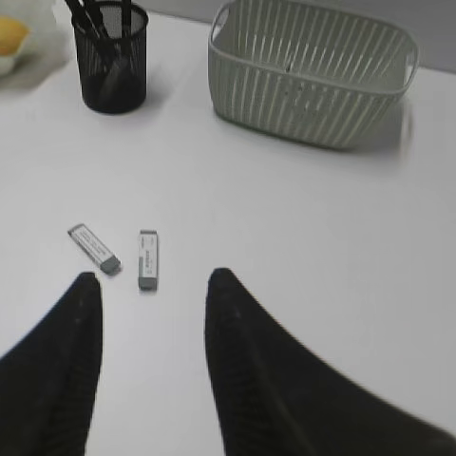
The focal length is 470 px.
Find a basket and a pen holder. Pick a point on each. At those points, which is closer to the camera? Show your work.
Basket: at (335, 70), depth ≈ 52.5 cm
Pen holder: at (112, 62), depth ≈ 46.3 cm
Depths: 46.3 < 52.5
Closer: pen holder
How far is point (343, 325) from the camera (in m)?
0.363
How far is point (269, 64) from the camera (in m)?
0.546
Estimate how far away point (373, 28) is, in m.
0.485
